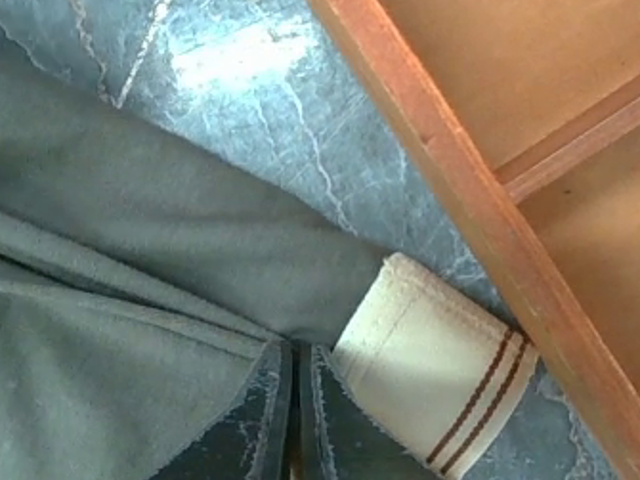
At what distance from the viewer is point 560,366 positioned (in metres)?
0.12

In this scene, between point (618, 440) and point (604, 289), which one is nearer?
point (618, 440)

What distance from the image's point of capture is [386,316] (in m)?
0.15

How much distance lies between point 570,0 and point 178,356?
0.11m

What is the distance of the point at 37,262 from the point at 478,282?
9.3 cm

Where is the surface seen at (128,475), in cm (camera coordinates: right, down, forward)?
(-4.0, 5.0, 15.6)

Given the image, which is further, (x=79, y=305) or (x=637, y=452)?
(x=79, y=305)

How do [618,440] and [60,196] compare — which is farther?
[60,196]

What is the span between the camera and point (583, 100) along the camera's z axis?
0.15m

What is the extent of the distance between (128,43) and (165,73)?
0.034ft

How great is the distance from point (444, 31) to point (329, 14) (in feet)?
0.12

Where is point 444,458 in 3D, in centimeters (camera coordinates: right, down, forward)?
(2.5, 4.4, 14.9)

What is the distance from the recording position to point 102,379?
0.16 meters

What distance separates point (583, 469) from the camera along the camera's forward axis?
161 mm

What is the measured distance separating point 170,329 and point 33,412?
0.116 ft

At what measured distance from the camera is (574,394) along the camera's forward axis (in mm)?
133

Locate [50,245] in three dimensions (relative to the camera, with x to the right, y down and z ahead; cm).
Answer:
(-5.6, 0.1, 15.3)

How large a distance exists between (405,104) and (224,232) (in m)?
0.06

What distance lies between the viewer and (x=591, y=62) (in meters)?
0.15

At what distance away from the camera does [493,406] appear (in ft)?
0.49

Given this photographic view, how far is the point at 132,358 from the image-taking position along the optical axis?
0.514 ft
